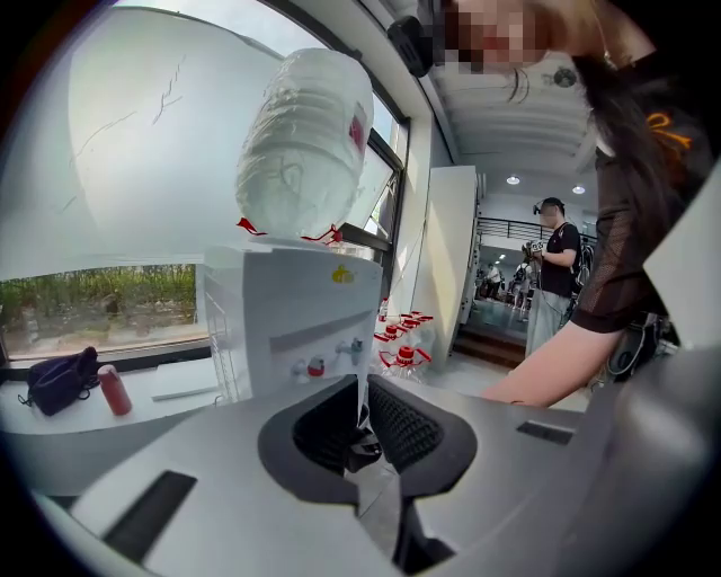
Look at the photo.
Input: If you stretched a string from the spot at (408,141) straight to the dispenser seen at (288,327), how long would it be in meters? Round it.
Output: 2.1 m
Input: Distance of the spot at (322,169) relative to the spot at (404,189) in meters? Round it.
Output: 1.5 m
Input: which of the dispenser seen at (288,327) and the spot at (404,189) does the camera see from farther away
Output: The spot at (404,189)
